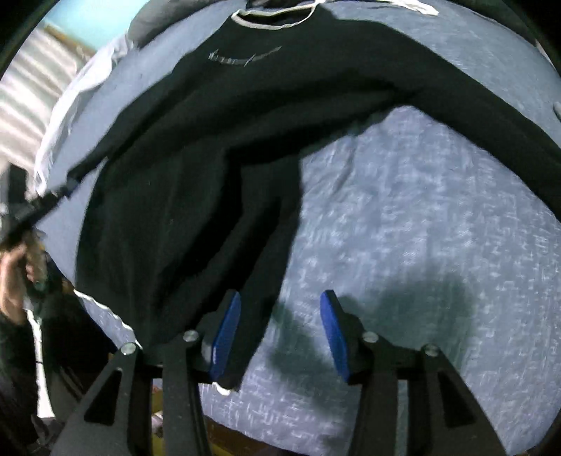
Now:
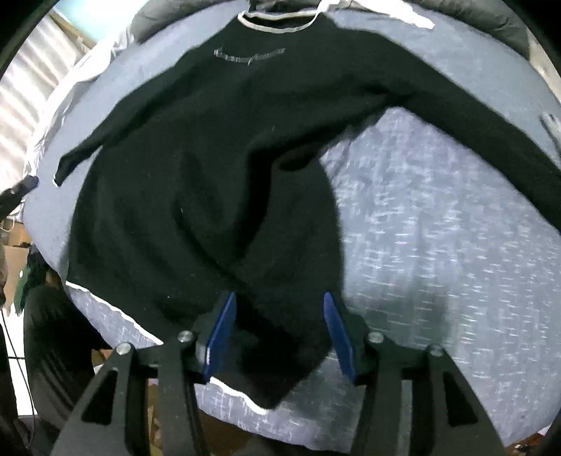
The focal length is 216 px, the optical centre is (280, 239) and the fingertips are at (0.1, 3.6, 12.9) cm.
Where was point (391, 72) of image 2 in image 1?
[395, 65]
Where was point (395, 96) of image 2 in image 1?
[401, 93]
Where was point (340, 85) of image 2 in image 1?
[340, 82]
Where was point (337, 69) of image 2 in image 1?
[336, 64]
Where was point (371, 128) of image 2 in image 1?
[378, 130]
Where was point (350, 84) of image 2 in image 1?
[350, 80]
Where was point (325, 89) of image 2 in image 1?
[325, 90]
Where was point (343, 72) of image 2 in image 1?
[343, 67]
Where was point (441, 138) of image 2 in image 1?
[454, 138]
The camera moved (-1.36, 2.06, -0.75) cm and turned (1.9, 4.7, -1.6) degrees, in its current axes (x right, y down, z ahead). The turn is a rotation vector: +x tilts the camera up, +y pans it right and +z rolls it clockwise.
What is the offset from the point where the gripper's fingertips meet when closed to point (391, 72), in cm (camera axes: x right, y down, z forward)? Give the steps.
In image 1: (395, 65)
Lens distortion: too large to triangulate
Estimated depth: about 17.0 cm
Right of the camera: about 13.0 cm
Down from the camera: about -19.5 cm
From the fingertips = (right, down, depth) - fingertips = (13.0, -19.5, 17.0) - (0.1, 3.6, 12.9) = (12.9, -23.1, 4.1) cm
Would closing now pinch that exact spot? no
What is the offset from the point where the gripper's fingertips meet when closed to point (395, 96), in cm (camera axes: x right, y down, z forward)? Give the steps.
In image 1: (401, 93)
Lens distortion: too large to triangulate
Estimated depth: about 17.5 cm
Right of the camera: about 12.7 cm
Down from the camera: about -15.8 cm
From the fingertips = (right, down, depth) - fingertips = (12.7, -15.8, 17.5) - (0.1, 3.6, 12.9) = (12.6, -19.4, 4.6) cm
Would closing now pinch that exact spot? no
